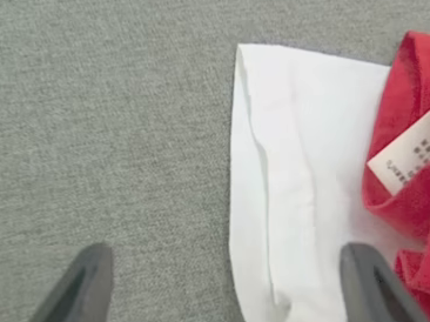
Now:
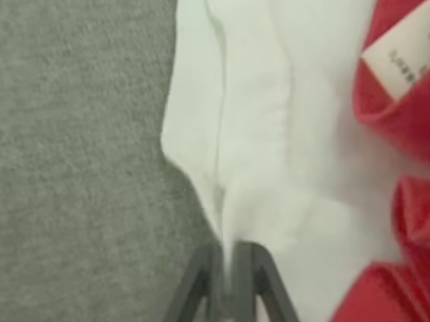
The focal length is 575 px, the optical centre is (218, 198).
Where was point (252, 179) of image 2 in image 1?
[292, 255]
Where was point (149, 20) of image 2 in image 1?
[211, 139]
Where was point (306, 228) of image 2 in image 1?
[333, 287]
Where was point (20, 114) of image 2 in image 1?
[124, 206]
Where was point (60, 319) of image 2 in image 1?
out of view
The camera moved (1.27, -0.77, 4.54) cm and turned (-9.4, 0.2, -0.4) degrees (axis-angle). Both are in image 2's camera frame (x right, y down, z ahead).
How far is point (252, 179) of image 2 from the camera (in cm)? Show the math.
Same point in image 1: (292, 255)
Lens distortion: small
Without the rotation = (292, 255) rotated by (9.4, -0.2, 0.4) degrees = (290, 161)
Parallax in x = 290 - 252 = 38 px
Pixels from centre = 290 - 218 = 72 px
Depth = (focal length * move right - pixels from centre * move ahead) / parallax = (575 * 1.27 - 72 * 4.54) / 38 = (730.25 - 326.88) / 38 = 403.37 / 38 = 10.6 cm
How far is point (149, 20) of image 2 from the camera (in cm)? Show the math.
Same point in image 1: (211, 139)
Lens distortion: small
Without the rotation = (211, 139) rotated by (9.4, -0.2, 0.4) degrees = (210, 41)
Parallax in x = 210 - 149 = 61 px
Pixels from centre = 210 - 218 = -8 px
Depth = (focal length * move right - pixels from centre * move ahead) / parallax = (575 * 1.27 - (-8) * 4.54) / 61 = (730.25 - (-36.32)) / 61 = 766.57 / 61 = 12.6 cm
